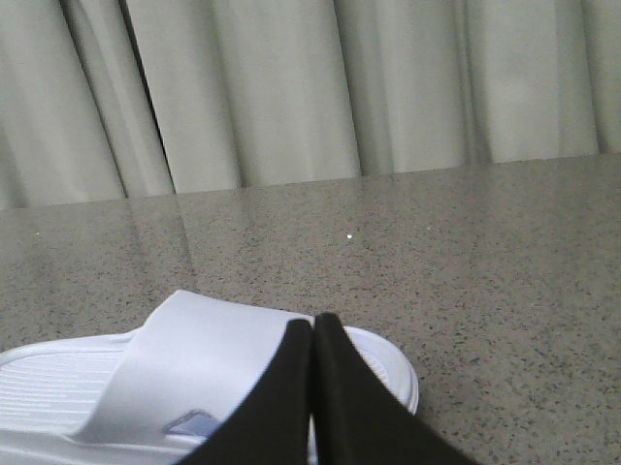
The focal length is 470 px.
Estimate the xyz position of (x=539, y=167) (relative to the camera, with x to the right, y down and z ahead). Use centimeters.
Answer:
(26.4, -6.5, 55.9)

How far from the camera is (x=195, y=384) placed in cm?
19.3

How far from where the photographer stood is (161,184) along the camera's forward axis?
664mm

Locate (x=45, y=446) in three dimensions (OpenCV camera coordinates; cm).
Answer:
(-11.6, 9.6, 20.5)

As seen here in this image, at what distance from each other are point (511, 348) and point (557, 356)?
0.022m

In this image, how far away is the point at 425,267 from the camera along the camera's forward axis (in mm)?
363

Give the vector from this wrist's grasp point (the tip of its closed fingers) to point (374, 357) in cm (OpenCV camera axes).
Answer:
(2.9, 3.4, 11.5)

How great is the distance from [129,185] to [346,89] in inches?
13.25

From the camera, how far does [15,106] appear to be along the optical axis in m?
0.669

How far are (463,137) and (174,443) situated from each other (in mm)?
519

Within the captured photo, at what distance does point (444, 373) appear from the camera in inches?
9.82

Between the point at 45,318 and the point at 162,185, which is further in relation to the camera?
the point at 162,185

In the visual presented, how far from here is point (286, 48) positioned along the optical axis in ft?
1.935

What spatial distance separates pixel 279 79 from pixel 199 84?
0.336 ft

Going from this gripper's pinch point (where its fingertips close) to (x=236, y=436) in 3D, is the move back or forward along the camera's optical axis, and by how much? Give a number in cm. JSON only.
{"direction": "back", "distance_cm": 4.9}

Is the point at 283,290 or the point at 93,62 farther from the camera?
the point at 93,62

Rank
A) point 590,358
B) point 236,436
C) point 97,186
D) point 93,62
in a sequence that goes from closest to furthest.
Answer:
point 236,436 → point 590,358 → point 93,62 → point 97,186

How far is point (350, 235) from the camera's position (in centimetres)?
43.9

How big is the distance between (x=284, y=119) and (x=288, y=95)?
0.033m

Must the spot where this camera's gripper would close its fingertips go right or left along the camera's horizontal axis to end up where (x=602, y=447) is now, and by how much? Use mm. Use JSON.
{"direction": "right", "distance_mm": 117}

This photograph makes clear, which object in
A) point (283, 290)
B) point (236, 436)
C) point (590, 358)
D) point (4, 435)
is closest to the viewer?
point (236, 436)

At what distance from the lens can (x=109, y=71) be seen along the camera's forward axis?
0.620 metres

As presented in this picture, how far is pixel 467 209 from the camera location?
46.3cm

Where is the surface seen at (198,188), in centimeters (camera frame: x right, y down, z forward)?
(-16.0, -4.7, 65.9)

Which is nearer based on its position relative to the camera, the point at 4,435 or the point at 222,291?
the point at 4,435

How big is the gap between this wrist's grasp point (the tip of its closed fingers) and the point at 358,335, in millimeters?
134

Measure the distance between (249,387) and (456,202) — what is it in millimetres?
350
